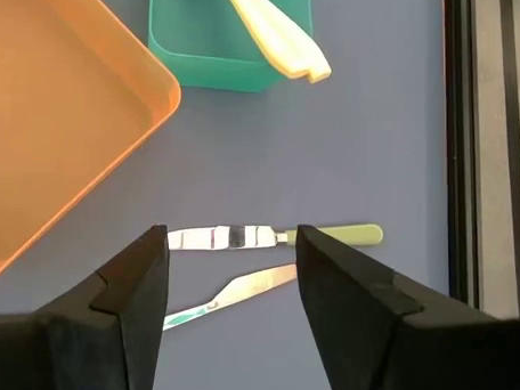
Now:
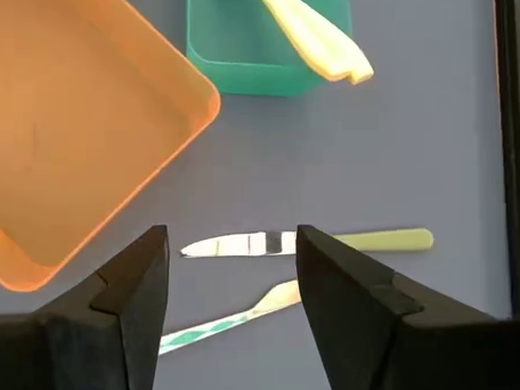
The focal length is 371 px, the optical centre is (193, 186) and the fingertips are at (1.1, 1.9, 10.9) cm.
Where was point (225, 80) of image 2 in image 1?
[186, 73]
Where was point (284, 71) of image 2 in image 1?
[245, 66]
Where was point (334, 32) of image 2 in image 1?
[295, 30]
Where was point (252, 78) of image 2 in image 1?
[213, 71]
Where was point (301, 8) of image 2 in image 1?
[263, 4]
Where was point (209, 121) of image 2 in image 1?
[169, 113]
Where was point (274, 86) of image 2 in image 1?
[235, 80]
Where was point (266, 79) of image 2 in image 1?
[227, 73]
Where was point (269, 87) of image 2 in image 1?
[230, 81]
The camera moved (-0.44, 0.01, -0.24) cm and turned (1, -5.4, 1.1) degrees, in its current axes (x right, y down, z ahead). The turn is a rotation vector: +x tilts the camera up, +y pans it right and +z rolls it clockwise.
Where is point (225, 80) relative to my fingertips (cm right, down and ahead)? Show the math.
Match in image 1: (186, 73)
Lens distortion: small
Without the rotation = (186, 73) rotated by (-1, 5.4, -1.1) degrees = (219, 80)
Parallax in x = 219 - 225 = -6 px, too small to triangulate
Estimated depth ~ 30.6 cm
Right of the camera = (x - centre x) * depth / focal length = (225 - 193) * 30.6 / 371 = 2.6 cm
Down from the camera = (y - centre y) * depth / focal length = (80 - 186) * 30.6 / 371 = -8.7 cm
Offset = (right, down, depth) - fingertips = (2.6, -8.7, 30.6) - (1.1, 1.9, 10.9) = (1.5, -10.6, 19.7) cm
Is that point where the fingertips would close? no
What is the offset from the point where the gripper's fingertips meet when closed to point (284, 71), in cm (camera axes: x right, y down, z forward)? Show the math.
Match in image 1: (245, 66)
Lens distortion: small
Without the rotation = (245, 66) rotated by (-1, 5.4, -1.1) degrees = (279, 70)
Parallax in x = 279 - 284 = -5 px, too small to triangulate
Estimated depth ~ 28.5 cm
Right of the camera = (x - centre x) * depth / focal length = (284 - 193) * 28.5 / 371 = 7.0 cm
Down from the camera = (y - centre y) * depth / focal length = (71 - 186) * 28.5 / 371 = -8.8 cm
Offset = (right, down, depth) - fingertips = (7.0, -8.8, 28.5) - (1.1, 1.9, 10.9) = (5.9, -10.7, 17.6) cm
Is that point where the fingertips would close? no
